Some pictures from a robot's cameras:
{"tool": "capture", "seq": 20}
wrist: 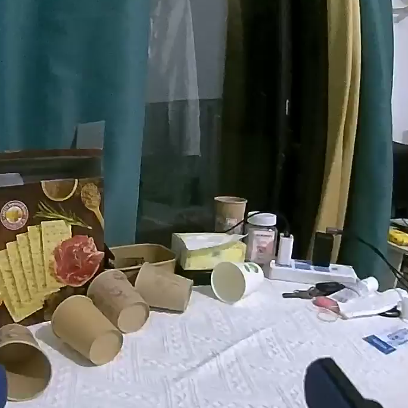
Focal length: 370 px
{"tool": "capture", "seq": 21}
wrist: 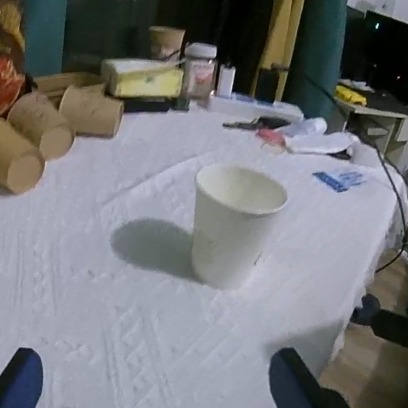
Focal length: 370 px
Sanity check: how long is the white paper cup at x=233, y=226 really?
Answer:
10.4 centimetres
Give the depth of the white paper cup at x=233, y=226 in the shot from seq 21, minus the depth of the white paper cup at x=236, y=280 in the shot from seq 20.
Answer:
-37.4 centimetres
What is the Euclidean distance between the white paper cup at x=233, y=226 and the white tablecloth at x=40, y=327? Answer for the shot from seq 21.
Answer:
15.6 centimetres
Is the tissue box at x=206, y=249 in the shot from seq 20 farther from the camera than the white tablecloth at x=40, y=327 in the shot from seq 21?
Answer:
yes
